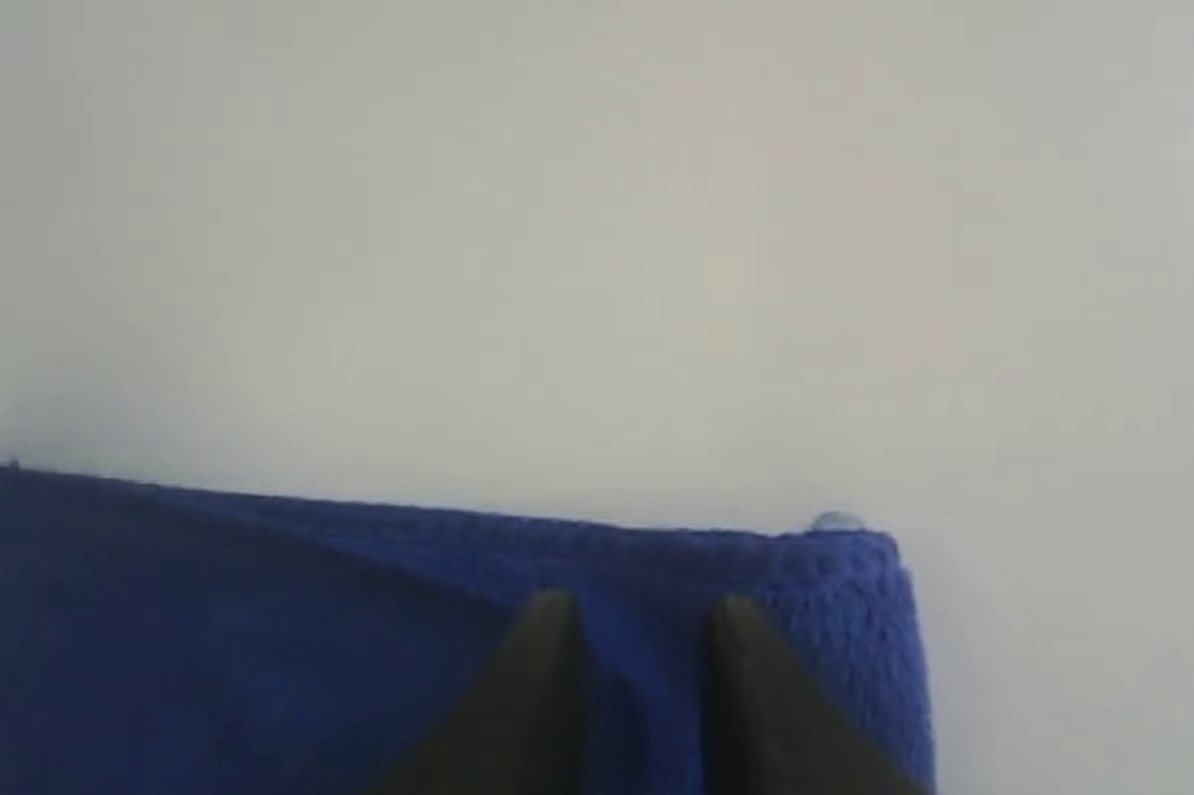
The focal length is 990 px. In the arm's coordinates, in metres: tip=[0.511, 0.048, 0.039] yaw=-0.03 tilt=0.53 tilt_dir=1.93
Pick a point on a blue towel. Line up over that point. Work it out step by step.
Blue towel: at (221, 659)
Where the gripper would land: (658, 653)
Offset right in the image ≈ -0.068 m
Offset up in the image ≈ -0.004 m
Image right, in the arm's axes = (cos(yaw), sin(yaw)) = (cos(-0.03), sin(-0.03)) = (1.000, -0.030)
Image up, in the arm's axes = (-sin(yaw), cos(yaw)) = (0.030, 1.000)
Move = offset right · image right + offset up · image up = -0.068 · (1.000, -0.030) + (-0.004) · (0.030, 1.000) = (-0.068, -0.002) m
Target = tip + move = (0.511, 0.048) + (-0.068, -0.002) = (0.443, 0.046) m
Distance to move = √((-0.068)² + (-0.002)²) = 0.068 m
Lined up to begin with (within 0.02 m)? 0.068 ≥ 0.02, so no
